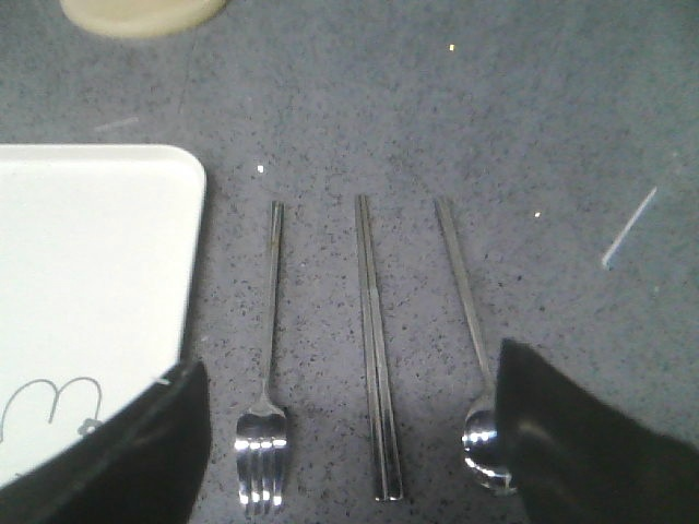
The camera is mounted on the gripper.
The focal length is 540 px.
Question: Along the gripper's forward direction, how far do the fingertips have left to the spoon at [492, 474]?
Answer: About 4.5 in

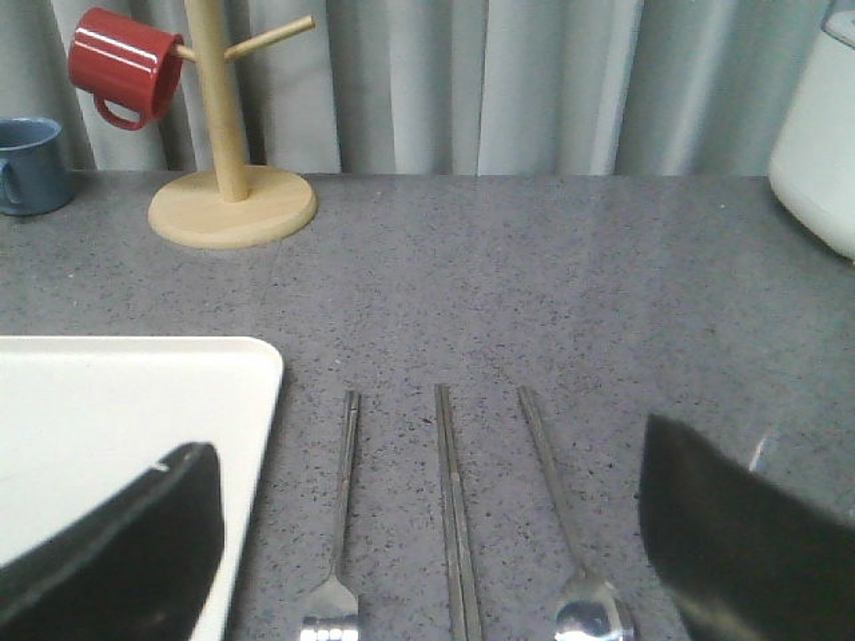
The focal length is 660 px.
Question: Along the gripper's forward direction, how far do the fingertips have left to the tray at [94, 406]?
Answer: About 10.1 in

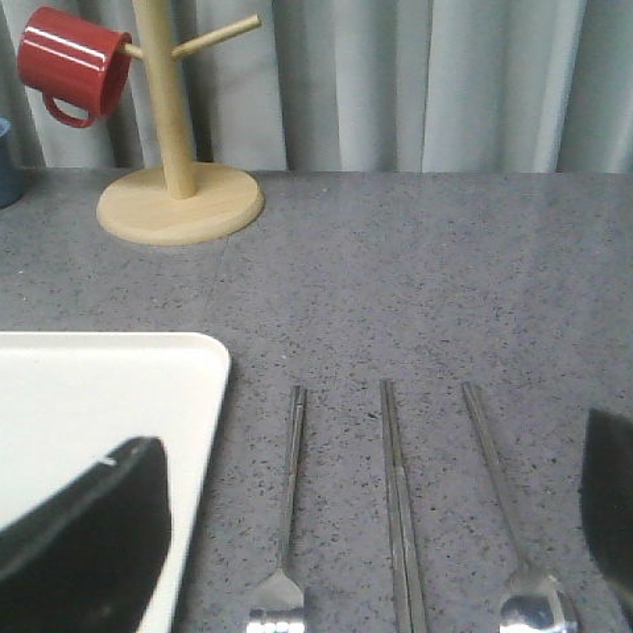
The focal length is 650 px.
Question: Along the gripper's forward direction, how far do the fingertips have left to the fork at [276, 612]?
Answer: About 5.1 in

